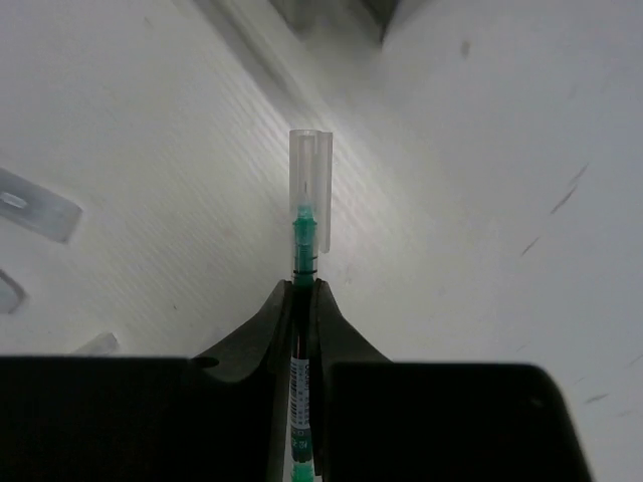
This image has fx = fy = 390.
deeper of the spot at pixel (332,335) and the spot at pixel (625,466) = spot at pixel (625,466)
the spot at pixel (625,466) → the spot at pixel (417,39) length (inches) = 12
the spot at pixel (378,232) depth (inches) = 9
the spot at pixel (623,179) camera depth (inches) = 10
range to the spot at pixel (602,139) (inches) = 10
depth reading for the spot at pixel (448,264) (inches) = 9
